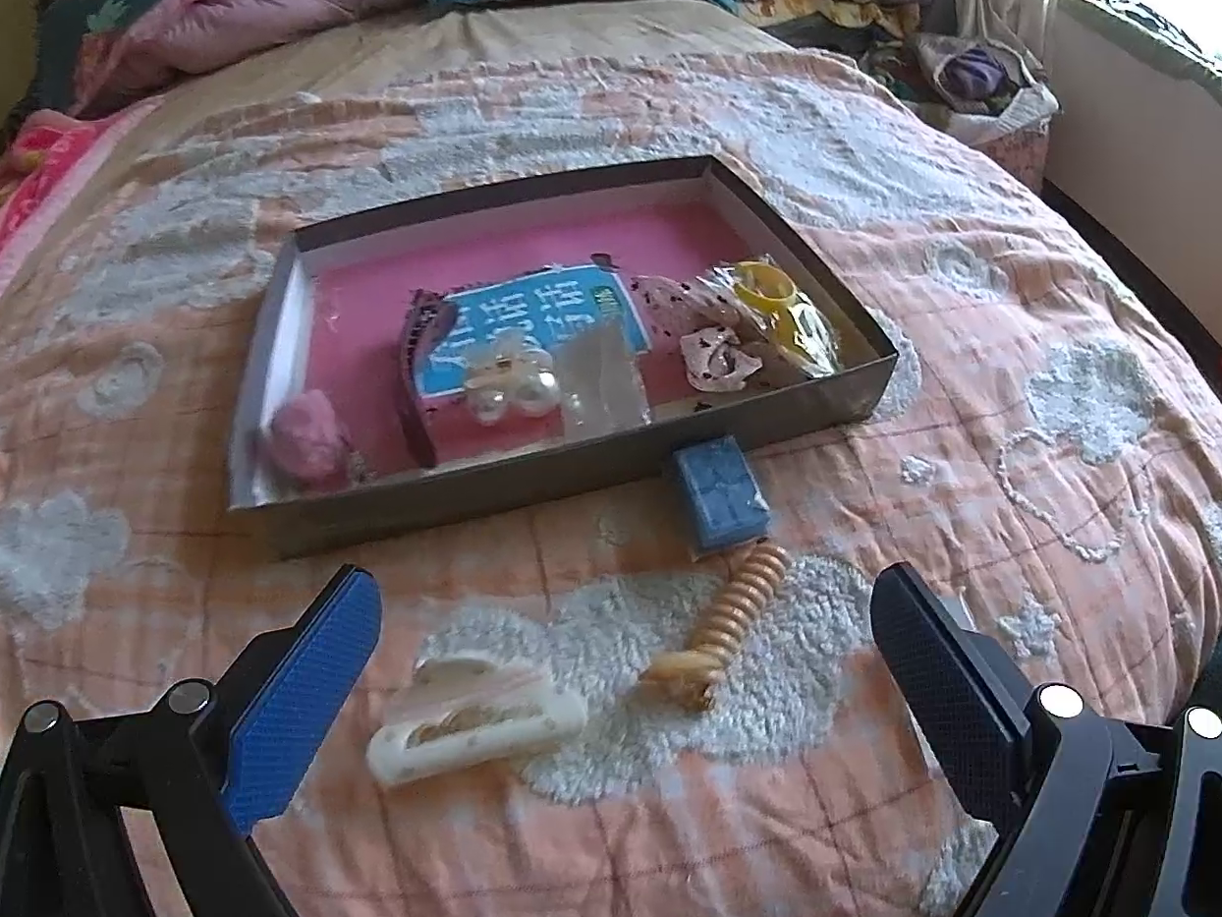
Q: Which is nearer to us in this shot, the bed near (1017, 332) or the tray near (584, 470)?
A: Going with the tray.
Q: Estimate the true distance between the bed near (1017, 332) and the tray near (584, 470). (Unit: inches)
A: About 12.0 in apart.
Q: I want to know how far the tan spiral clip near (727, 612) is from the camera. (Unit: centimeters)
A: 21.6 cm.
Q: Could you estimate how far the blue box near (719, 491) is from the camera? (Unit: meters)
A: It's roughly 0.240 m from the lens.
